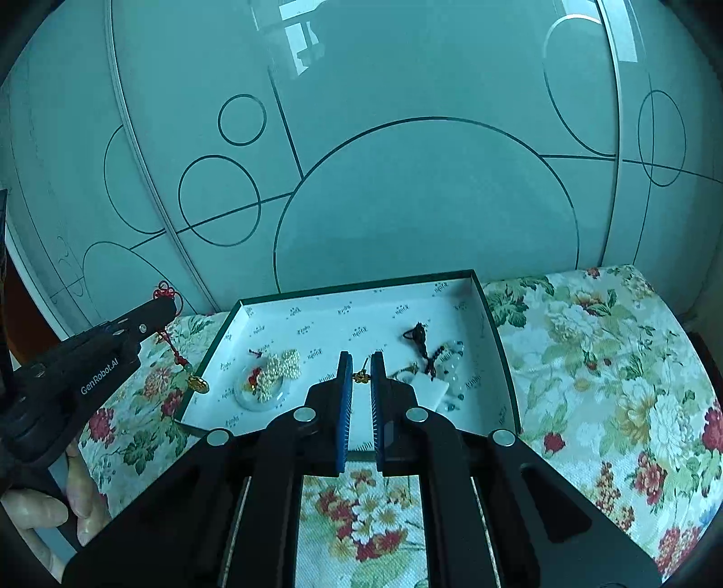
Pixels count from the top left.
<question>Given the spot at pixel (326, 340) and the spot at pixel (486, 474), return the one closer to the camera. Answer in a sentence.</question>
<answer>For the spot at pixel (326, 340) versus the spot at pixel (486, 474), closer to the camera is the spot at pixel (486, 474).</answer>
<question>Could you check if the spot at pixel (349, 310) is closer to the camera than 20 inches?</question>
<answer>yep</answer>
<question>Quick one: depth of the spot at pixel (488, 144)? Answer in a sentence.</question>
<answer>The spot at pixel (488, 144) has a depth from the camera of 11.0 inches.</answer>
<question>How far into the scene is the spot at pixel (454, 327), counting from the camera? Answer in a sentence.</question>
<answer>Along the camera's viewing axis, the spot at pixel (454, 327) is 11.8 inches out.</answer>
